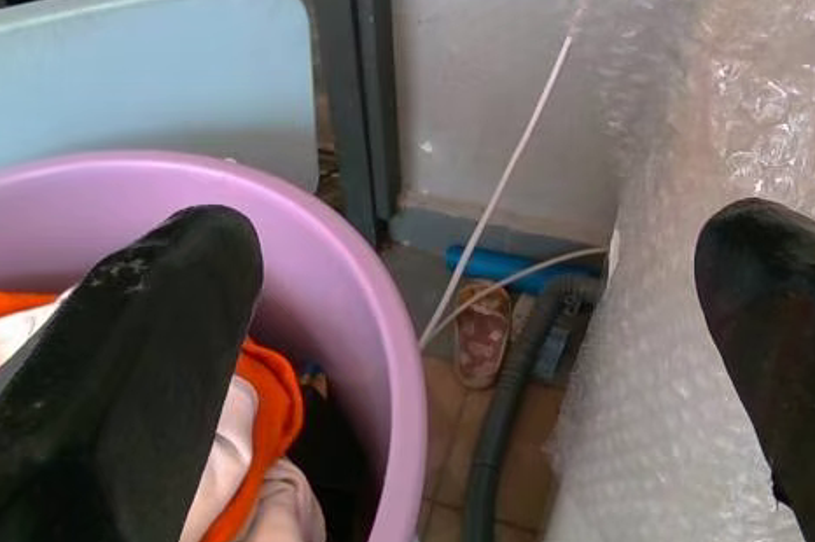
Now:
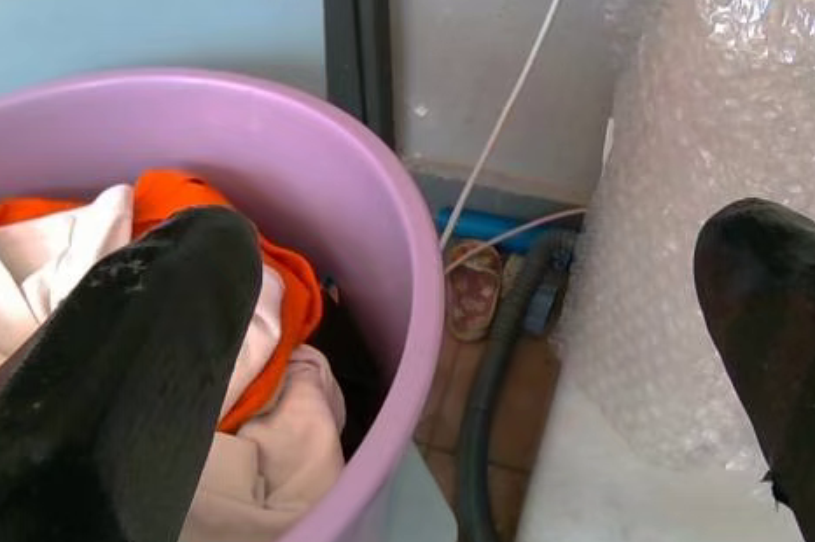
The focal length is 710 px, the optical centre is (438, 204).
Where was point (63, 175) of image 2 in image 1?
[29, 266]
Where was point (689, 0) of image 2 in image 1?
[705, 132]
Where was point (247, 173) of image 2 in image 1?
hidden
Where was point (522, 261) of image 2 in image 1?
[532, 303]
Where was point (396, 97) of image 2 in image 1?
[401, 132]
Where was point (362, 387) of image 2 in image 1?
[349, 494]
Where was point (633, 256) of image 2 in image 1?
[642, 390]
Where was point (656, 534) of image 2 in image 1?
out of view
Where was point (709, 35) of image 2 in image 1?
[728, 176]
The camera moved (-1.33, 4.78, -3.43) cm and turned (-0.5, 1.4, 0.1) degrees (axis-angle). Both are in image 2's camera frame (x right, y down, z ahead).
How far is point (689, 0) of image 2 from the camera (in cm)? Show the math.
Match in image 1: (705, 132)
Lens distortion: small
Corrected for the turn = (705, 132) rotated by (0.5, -1.4, -0.1) degrees = (685, 126)
Disparity in y = 126 − 0 = 126 px
Pixels from centre = 126 − 204 = -78 px
Depth = (focal length × move down − pixels from centre × move ahead) / disparity = (710 × 4.78 − (-78) × (-3.43)) / 126 = (3393.8 − 267.54) / 126 = 3126.26 / 126 = 24.8 cm
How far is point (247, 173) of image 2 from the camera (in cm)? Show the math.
Match in image 1: hidden, so can't triangulate
Depth by eye ≈ 44.1 cm
